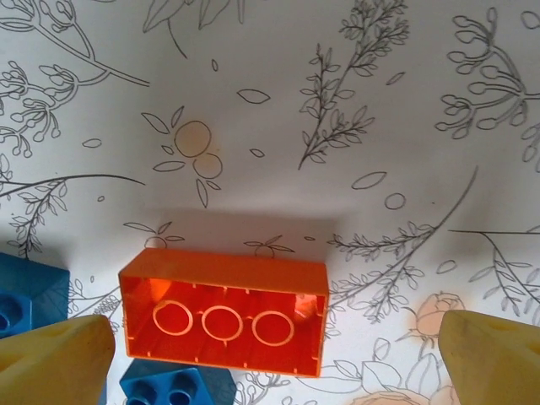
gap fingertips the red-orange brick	2.5 centimetres
